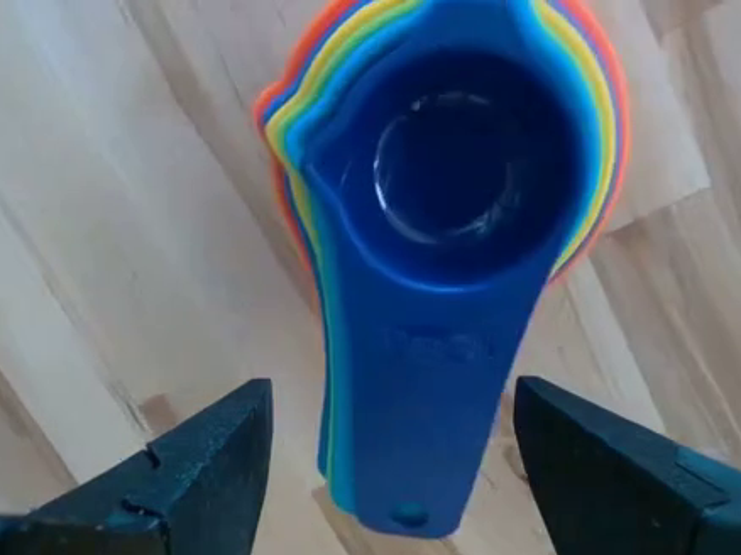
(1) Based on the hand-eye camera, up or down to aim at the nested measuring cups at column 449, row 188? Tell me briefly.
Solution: The answer is up.
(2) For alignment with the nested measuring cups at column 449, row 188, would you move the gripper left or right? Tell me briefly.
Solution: Right, as far as I can tell.
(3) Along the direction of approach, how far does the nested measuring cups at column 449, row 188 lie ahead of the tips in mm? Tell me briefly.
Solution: 32 mm ahead.
